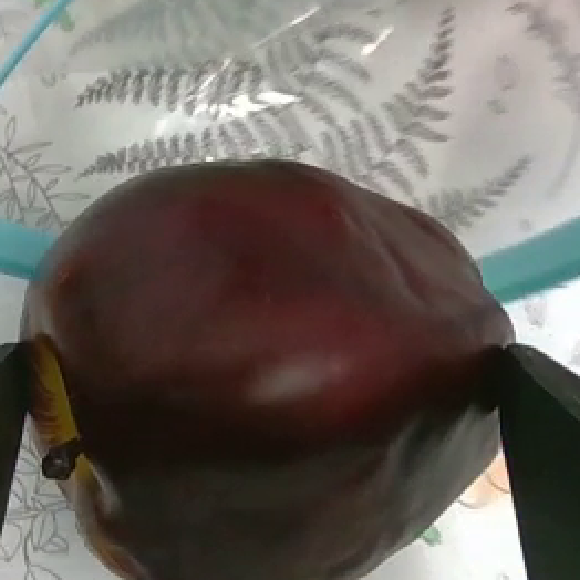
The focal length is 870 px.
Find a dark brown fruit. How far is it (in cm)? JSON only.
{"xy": [260, 313], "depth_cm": 12.0}
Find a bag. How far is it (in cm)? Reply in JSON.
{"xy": [226, 91], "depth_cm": 21.8}
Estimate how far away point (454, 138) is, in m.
0.221
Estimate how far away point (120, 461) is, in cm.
12.6
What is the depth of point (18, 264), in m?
0.205
